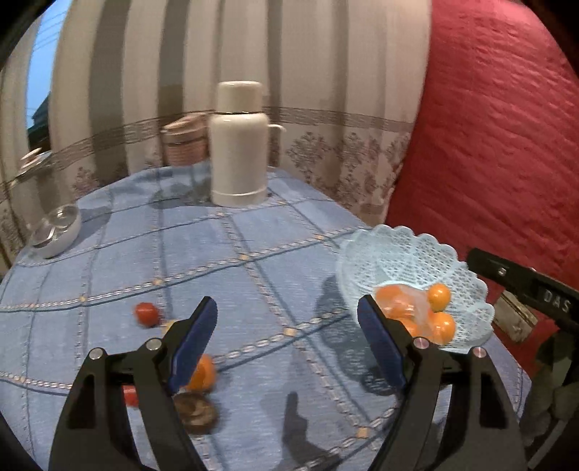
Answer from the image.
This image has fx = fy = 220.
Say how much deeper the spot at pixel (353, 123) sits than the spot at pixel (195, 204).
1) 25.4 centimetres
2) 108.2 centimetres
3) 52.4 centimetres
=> 1)
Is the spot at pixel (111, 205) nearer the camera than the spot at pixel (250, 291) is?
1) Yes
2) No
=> 2)
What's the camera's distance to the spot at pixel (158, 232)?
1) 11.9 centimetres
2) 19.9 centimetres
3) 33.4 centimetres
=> 3)
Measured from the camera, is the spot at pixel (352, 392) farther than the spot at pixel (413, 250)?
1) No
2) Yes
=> 1)
